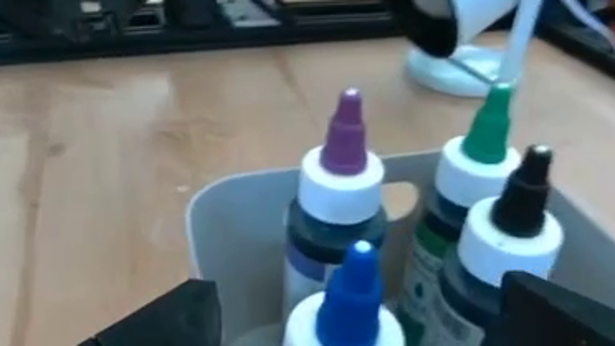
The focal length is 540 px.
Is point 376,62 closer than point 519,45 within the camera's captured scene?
No

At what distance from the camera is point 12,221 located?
0.30 m

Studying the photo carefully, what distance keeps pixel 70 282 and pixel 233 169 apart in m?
0.13

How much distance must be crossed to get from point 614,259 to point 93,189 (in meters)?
0.28

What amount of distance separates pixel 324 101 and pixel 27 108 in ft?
0.75

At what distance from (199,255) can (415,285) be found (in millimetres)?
83

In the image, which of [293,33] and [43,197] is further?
[293,33]

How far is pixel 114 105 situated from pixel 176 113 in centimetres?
4.9

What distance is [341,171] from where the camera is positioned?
167 millimetres

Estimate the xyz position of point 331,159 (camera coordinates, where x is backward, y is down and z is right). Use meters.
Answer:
(-0.167, -0.004, 0.007)

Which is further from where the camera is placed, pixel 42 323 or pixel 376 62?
pixel 376 62

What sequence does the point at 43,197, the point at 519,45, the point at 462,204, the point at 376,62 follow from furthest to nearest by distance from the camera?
1. the point at 376,62
2. the point at 519,45
3. the point at 43,197
4. the point at 462,204

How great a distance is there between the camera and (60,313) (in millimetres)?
243

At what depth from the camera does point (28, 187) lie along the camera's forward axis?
1.058 feet

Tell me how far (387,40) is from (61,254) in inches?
15.62

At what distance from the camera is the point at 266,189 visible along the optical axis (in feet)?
0.66

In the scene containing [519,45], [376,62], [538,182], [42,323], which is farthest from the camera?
[376,62]

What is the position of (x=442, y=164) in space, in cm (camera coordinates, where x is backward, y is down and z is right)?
(-18.5, -0.3, 4.7)

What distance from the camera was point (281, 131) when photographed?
1.294 feet

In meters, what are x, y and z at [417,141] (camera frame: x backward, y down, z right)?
(-0.393, -0.023, 0.080)

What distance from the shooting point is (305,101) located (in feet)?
1.44

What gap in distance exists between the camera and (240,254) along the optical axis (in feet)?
0.68

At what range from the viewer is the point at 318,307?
4.85 inches
